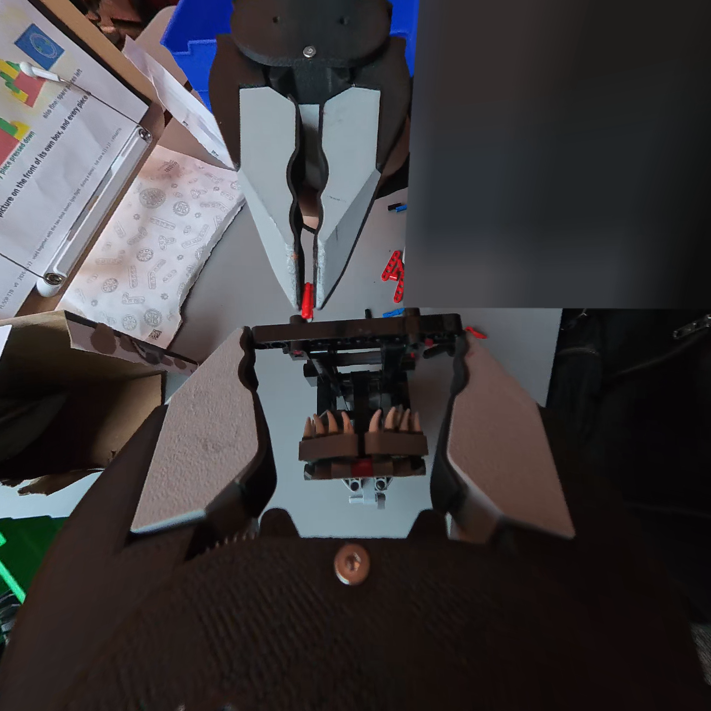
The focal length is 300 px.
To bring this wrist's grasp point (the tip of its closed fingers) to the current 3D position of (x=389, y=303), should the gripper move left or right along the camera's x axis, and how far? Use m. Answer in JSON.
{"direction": "right", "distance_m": 0.036}

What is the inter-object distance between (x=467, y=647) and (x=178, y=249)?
16.46 inches

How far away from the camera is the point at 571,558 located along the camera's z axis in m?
0.054

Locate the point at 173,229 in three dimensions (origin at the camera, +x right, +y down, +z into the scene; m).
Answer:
(-0.218, -0.151, 0.357)

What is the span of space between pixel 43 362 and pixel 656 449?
50.3cm

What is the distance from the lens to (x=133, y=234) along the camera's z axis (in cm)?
35.5

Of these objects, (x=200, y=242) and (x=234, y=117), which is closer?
(x=234, y=117)

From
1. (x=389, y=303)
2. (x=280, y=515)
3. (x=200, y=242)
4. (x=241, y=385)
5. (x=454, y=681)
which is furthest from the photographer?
(x=200, y=242)

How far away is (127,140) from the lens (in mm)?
329

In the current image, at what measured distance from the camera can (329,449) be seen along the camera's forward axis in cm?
12.4

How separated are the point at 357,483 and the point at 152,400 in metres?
0.253

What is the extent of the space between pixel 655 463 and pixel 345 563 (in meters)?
0.295

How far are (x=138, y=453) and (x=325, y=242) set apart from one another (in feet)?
0.304

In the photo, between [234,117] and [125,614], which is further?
[234,117]

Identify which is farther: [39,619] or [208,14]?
[208,14]

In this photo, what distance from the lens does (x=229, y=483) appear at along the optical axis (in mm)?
66

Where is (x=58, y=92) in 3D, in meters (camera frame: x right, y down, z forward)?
(-0.289, -0.256, 0.290)

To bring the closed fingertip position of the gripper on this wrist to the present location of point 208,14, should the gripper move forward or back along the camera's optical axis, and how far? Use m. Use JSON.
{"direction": "forward", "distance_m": 0.246}

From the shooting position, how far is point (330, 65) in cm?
13.4

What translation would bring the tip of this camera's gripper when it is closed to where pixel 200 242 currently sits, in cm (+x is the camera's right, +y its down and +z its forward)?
(-18.4, -11.9, 20.3)

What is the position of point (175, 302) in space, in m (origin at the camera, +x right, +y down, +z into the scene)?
(-0.203, -0.060, 0.336)

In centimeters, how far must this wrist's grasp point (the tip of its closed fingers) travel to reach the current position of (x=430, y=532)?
10.8

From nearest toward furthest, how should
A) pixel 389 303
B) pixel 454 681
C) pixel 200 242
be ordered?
pixel 454 681 → pixel 389 303 → pixel 200 242

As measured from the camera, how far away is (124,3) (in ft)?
5.740

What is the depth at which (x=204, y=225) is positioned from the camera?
1.184 ft

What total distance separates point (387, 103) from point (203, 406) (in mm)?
146

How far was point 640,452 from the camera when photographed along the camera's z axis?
237 mm
